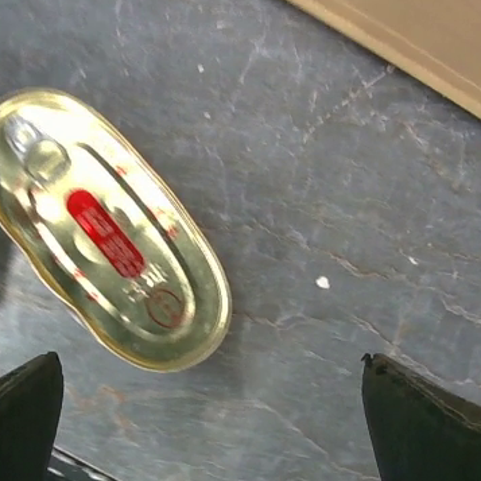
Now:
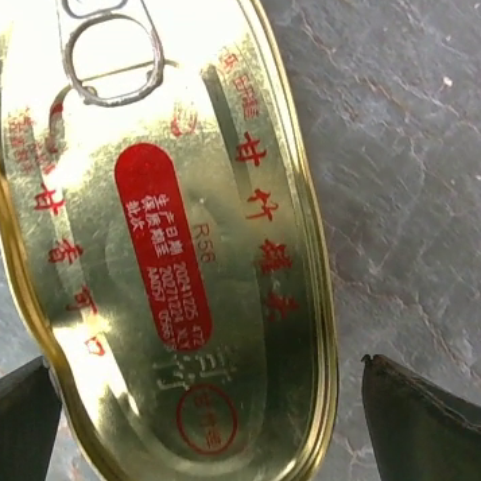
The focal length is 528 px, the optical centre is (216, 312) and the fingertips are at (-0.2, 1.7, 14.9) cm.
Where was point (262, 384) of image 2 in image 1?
[182, 275]
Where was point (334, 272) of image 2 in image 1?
[203, 226]
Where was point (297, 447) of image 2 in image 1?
[217, 301]
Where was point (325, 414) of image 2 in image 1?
[219, 275]
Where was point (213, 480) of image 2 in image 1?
[184, 339]
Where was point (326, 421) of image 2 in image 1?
[224, 278]
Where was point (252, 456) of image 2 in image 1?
[198, 316]
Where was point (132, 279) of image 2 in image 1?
[96, 254]
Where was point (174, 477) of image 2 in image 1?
[163, 347]
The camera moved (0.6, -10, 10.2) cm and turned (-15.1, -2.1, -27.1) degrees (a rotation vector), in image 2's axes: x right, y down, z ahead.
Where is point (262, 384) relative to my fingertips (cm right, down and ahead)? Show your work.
Match in image 1: (182, 275)
Lens distortion: small
With the camera's turn undone = (182, 275) rotated by (15.1, 2.1, 27.1) degrees = (255, 127)
Parallax in y = 127 - 384 = -257 px
Pixels from centre = 127 - 312 = -185 px
Depth = (focal length * move down - pixels from centre * move ahead) / parallax = (528 * (-10) - (-185) * 10.2) / (-257) = (-5280 - (-1887)) / (-257) = -3393 / (-257) = 13.2 cm
Right of the camera = (x - centre x) * depth / focal length = (262 - 216) * 13.2 / 528 = 1.1 cm
Down from the camera = (y - centre y) * depth / focal length = (384 - 312) * 13.2 / 528 = 1.8 cm
From the fingertips = (right, down, depth) - fingertips = (1.1, 1.8, 13.2) - (-0.2, 1.7, 14.9) = (1.3, 0.1, -1.7) cm
Between the fingers? maybe
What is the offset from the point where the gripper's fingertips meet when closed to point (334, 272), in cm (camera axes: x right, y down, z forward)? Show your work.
Match in image 1: (203, 226)
Lens distortion: small
With the camera's turn undone = (203, 226) rotated by (15.1, 2.1, 27.1) degrees = (300, 87)
Parallax in y = 87 - 272 = -185 px
Pixels from centre = 87 - 312 = -225 px
Depth = (focal length * move down - pixels from centre * move ahead) / parallax = (528 * (-10) - (-225) * 10.2) / (-185) = (-5280 - (-2295)) / (-185) = -2985 / (-185) = 16.1 cm
Right of the camera = (x - centre x) * depth / focal length = (334 - 216) * 16.1 / 528 = 3.6 cm
Down from the camera = (y - centre y) * depth / focal length = (272 - 312) * 16.1 / 528 = -1.2 cm
From the fingertips = (right, down, depth) - fingertips = (3.6, -1.2, 16.1) - (-0.2, 1.7, 14.9) = (3.8, -2.9, 1.2) cm
Between the fingers? no
